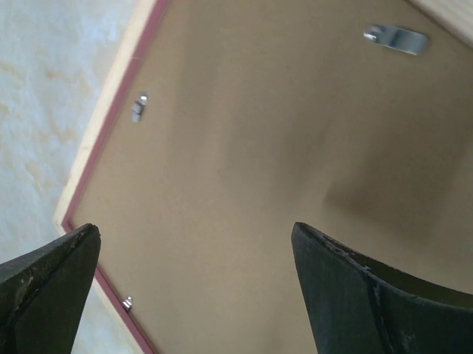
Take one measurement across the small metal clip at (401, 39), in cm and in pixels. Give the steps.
Physical size ≈ 2.5 cm
Opposite edges: (366, 29), (426, 46)
Size in the image = √((426 − 366)² + (46 − 29)²) = 62 px
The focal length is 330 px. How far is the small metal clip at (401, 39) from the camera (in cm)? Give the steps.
Distance = focal length × physical size ÷ size in the image = 330 × 2.5 ÷ 62 = 13.3 cm
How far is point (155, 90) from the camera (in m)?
0.230
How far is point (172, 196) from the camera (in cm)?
24.5
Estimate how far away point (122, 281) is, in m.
0.316
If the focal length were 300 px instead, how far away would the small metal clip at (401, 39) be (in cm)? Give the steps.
Distance = focal length × physical size ÷ size in the image = 300 × 2.5 ÷ 62 = 12.1 cm
